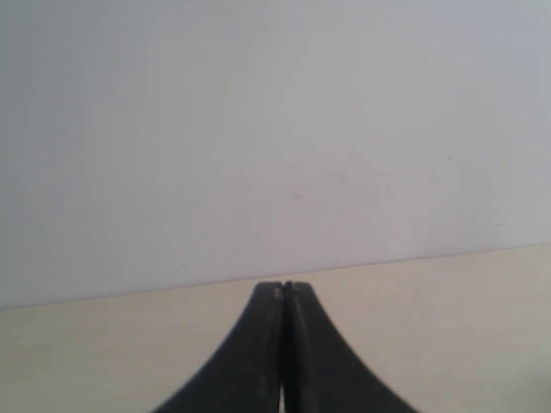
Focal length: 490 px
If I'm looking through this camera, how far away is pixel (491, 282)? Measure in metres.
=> 0.689m
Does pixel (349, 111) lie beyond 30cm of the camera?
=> yes
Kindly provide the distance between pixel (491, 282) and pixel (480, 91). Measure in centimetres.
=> 26.5cm
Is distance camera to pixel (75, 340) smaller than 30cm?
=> no
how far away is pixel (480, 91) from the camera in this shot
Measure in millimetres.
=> 654mm
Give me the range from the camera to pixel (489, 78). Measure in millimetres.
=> 649mm
